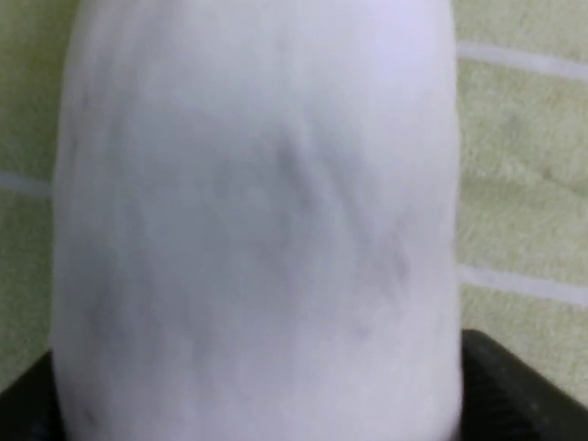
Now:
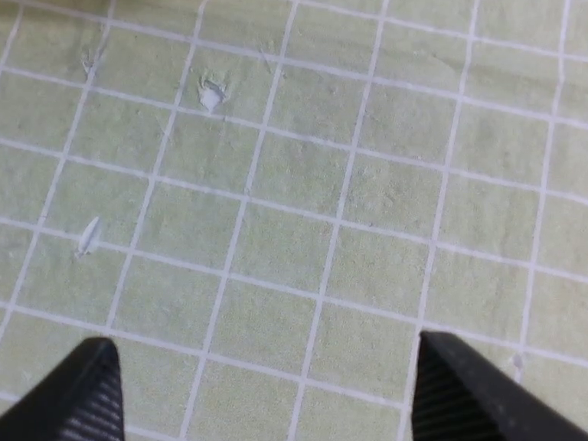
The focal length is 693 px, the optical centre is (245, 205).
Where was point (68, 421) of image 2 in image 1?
on the gripper
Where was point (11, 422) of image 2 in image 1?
on the gripper
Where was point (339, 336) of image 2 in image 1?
out of view
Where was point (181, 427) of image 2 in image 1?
out of view
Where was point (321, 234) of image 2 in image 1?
out of view
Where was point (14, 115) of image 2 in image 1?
out of view
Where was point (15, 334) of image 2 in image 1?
out of view
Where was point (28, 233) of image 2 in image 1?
out of view
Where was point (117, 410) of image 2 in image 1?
on the gripper
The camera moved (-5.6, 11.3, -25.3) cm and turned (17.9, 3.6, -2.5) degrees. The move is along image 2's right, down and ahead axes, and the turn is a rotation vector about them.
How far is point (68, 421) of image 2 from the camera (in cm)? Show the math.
Match in image 1: it moves with the camera, so can't triangulate
Depth: about 8.9 cm
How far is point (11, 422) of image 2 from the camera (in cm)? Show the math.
Match in image 1: it moves with the camera, so can't triangulate
Depth: about 8.8 cm
